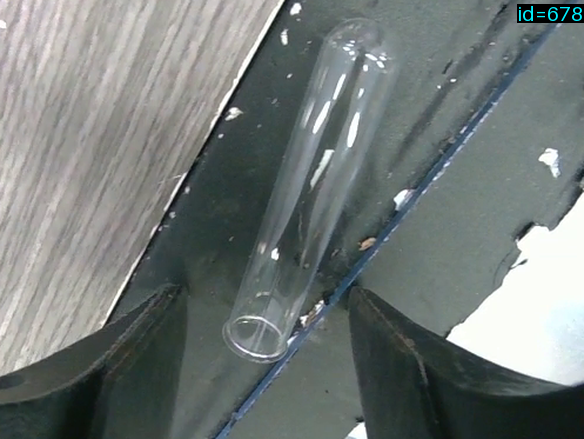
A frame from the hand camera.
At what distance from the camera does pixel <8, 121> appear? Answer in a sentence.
That's 12.5 centimetres.
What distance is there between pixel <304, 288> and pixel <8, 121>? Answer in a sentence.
I'd say 10.0 centimetres.
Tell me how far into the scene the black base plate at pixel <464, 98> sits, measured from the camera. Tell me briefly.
Maybe 13.0 centimetres.
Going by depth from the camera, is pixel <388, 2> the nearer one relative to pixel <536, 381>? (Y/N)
N.
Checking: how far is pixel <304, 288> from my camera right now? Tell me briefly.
Close to 15.3 centimetres.
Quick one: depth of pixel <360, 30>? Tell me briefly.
About 12.1 centimetres from the camera.
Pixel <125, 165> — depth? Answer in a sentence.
That's 13.2 centimetres.
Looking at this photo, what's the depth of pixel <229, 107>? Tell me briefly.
Roughly 12.7 centimetres from the viewpoint.
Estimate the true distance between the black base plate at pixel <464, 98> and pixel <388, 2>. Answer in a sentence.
That's roughly 3.3 centimetres.
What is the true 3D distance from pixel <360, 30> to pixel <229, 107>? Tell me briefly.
Approximately 3.9 centimetres.
